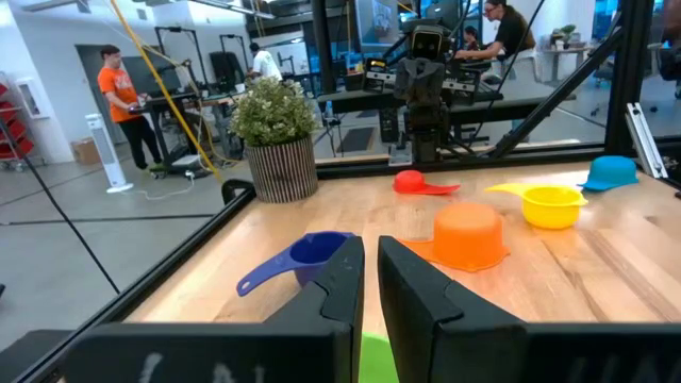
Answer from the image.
Should the end effector go left or right so it's aligned with the orange cup @ column 464, row 248?
right
how far forward must the claw go to be level with the orange cup @ column 464, row 248
(Unit: cm)
25.2
